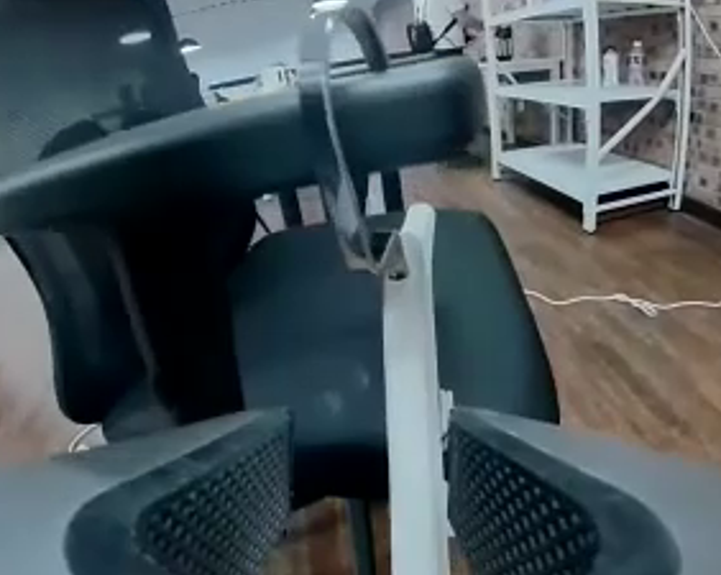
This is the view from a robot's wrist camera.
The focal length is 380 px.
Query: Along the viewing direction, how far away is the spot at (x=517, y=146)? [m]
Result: Roughly 2.950 metres.
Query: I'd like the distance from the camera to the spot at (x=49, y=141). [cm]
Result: Roughly 34.1 centimetres.
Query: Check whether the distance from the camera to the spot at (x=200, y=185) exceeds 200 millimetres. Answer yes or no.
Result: No.
